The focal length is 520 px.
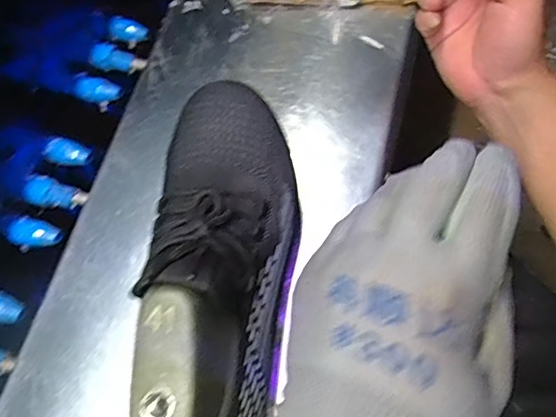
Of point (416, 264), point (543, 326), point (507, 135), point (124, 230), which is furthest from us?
point (543, 326)

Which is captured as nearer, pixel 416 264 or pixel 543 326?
pixel 416 264

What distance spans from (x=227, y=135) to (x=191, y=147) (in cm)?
2.7

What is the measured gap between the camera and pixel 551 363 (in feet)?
1.467

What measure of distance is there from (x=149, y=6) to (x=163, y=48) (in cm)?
12.3

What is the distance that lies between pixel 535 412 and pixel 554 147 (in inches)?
7.25

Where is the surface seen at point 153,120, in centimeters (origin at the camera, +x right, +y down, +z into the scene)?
(-10.4, -7.5, 44.7)

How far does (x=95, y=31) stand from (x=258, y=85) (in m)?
0.189

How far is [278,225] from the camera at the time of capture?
36.7 cm

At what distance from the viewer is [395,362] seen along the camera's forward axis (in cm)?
17.8

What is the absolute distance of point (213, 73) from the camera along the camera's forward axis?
1.509 ft

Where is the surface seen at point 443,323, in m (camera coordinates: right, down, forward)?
(0.056, 0.039, 0.176)

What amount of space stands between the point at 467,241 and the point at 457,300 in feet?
0.080

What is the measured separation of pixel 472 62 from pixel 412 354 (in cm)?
24.6

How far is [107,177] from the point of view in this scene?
1.456 feet

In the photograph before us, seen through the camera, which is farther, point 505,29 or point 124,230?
point 124,230

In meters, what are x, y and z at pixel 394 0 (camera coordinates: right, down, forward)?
(0.108, -0.194, 0.470)

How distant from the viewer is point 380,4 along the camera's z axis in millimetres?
471

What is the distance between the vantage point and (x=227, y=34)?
477 millimetres

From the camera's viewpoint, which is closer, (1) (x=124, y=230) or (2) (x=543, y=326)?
(1) (x=124, y=230)

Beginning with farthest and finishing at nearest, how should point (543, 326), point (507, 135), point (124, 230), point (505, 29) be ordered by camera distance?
point (543, 326)
point (124, 230)
point (507, 135)
point (505, 29)

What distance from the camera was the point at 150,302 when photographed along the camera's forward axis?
11.26 inches

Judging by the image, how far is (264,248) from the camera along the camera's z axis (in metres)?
0.352
